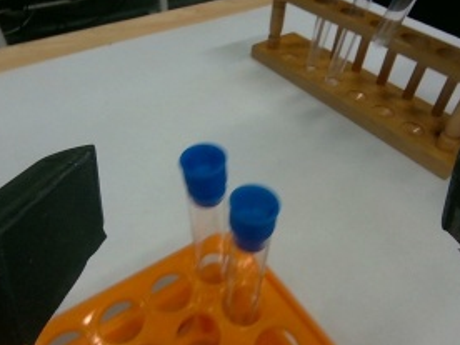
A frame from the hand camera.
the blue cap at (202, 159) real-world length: 22 millimeters.
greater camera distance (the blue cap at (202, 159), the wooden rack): The wooden rack.
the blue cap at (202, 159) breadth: 14 millimeters.
